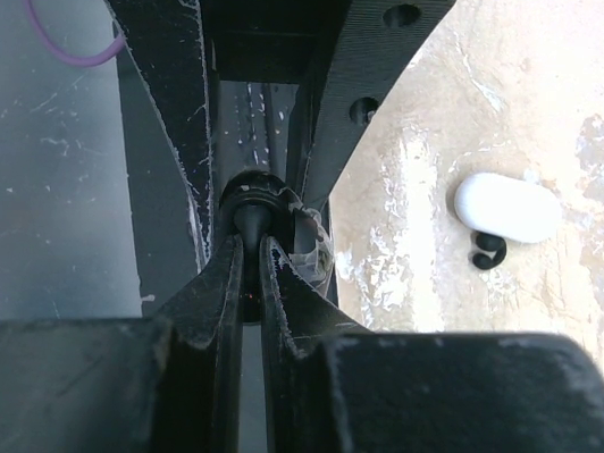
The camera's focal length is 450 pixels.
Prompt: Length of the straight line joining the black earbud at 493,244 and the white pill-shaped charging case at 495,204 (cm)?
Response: 3.2 cm

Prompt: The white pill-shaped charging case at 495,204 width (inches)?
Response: 1.5 in

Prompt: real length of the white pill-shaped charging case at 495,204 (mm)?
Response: 67 mm

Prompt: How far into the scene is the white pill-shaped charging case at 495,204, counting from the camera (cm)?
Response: 29.0 cm

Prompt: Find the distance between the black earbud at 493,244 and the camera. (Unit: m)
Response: 0.304 m

